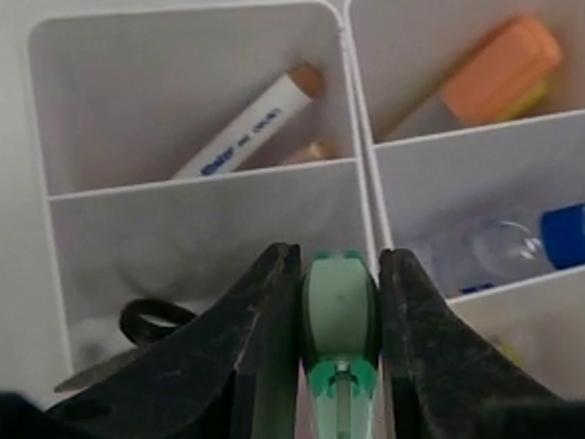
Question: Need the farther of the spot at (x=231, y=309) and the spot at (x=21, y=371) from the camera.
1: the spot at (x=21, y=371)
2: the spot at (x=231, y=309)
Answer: 1

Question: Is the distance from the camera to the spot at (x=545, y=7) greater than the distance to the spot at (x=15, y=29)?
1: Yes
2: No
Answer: 2

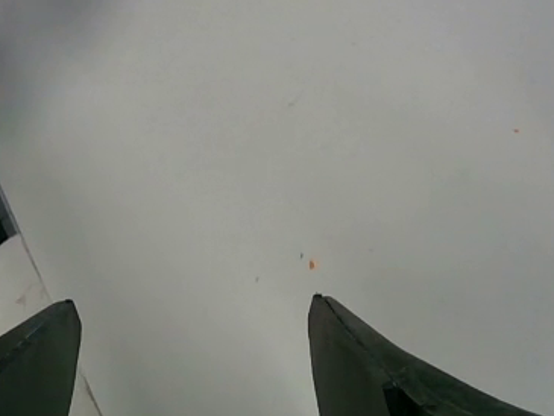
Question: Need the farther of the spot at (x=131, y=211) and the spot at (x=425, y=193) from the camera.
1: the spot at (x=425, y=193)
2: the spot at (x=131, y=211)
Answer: 2

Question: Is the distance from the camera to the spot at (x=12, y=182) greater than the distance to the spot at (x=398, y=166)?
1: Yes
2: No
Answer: 1

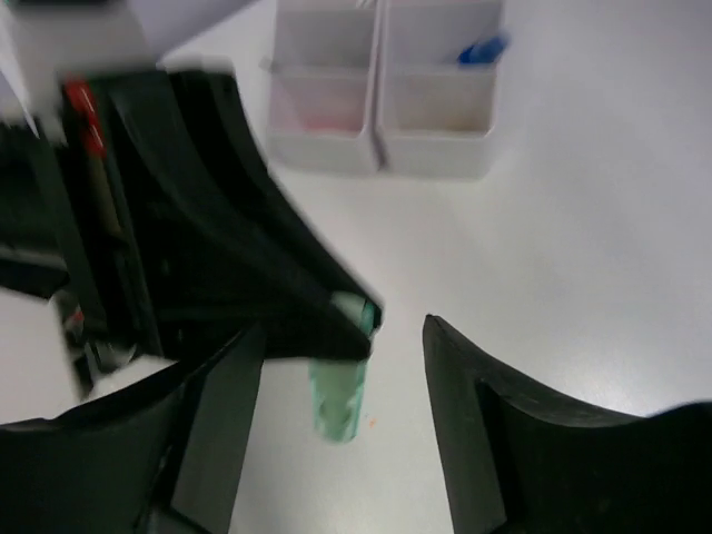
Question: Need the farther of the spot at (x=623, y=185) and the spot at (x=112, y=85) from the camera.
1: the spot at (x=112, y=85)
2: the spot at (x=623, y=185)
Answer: 2

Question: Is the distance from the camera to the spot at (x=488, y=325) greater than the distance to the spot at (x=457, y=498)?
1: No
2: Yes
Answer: 2

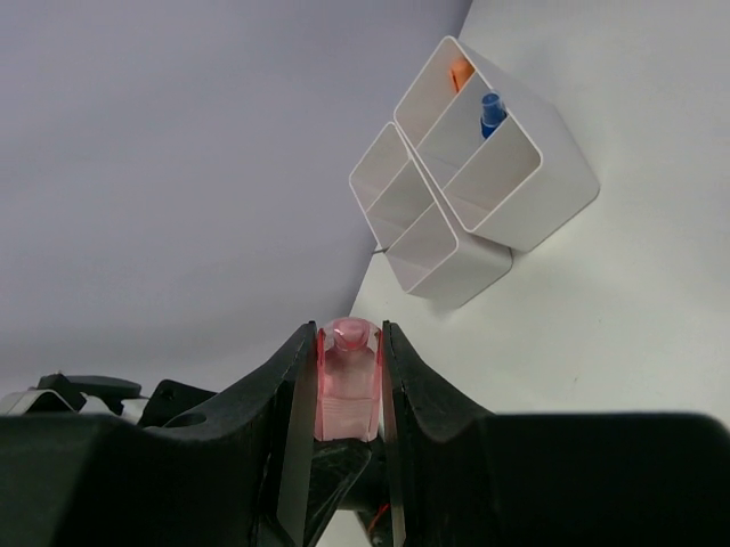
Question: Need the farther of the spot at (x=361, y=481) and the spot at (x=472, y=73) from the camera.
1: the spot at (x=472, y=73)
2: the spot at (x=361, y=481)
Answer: 2

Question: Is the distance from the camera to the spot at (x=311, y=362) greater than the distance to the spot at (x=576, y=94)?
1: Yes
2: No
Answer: 2

